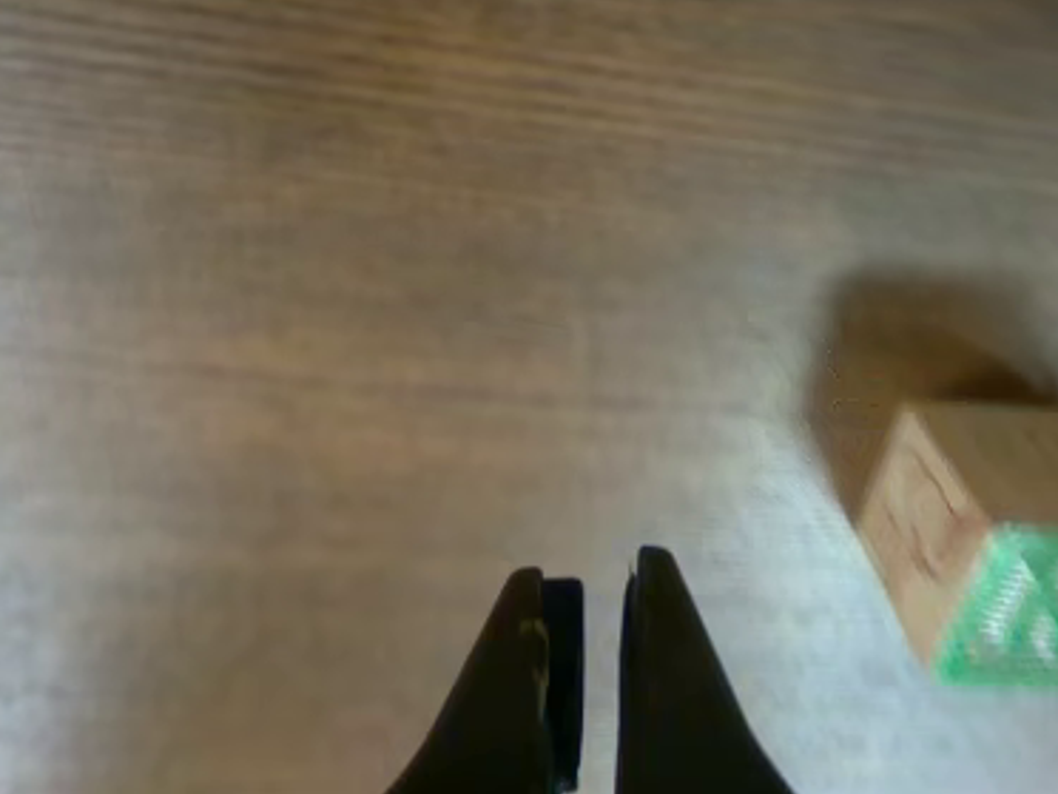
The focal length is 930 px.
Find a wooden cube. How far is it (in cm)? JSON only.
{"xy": [1025, 544], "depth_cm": 12.7}
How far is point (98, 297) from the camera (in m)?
0.13
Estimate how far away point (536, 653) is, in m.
0.08
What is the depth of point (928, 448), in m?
0.14
